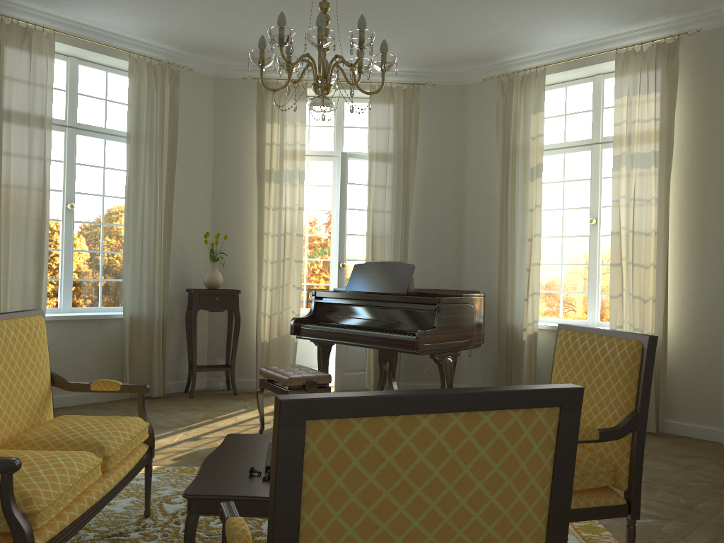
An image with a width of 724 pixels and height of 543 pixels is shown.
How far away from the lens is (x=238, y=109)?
7047mm

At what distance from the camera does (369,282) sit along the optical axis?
5495 mm

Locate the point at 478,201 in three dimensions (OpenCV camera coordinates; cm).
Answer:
(129, -77, 693)

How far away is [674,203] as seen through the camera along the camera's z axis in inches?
217

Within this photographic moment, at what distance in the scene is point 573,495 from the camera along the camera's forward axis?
8.56 ft

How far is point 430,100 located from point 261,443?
510 centimetres

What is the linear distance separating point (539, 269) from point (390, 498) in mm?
5284

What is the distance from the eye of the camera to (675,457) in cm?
474

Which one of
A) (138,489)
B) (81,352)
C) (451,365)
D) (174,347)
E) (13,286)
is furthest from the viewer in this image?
(174,347)

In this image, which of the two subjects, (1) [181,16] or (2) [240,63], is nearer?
(1) [181,16]

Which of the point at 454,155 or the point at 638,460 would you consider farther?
the point at 454,155

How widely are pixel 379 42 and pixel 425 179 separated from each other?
1627 mm

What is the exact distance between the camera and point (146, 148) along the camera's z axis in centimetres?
629

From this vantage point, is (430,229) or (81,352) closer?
(81,352)

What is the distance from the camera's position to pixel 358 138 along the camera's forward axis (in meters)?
7.39

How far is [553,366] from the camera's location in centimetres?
327

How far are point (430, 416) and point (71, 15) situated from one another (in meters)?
5.86

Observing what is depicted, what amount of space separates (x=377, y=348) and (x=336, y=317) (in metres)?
0.74

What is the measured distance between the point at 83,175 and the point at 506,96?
439 centimetres

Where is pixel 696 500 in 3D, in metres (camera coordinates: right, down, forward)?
(2.03, 1.39, 3.81)

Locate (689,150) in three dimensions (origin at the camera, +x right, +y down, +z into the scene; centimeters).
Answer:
(284, -105, 544)

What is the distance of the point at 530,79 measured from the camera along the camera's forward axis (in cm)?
633

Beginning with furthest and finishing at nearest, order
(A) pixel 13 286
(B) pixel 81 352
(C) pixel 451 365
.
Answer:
(B) pixel 81 352 → (A) pixel 13 286 → (C) pixel 451 365
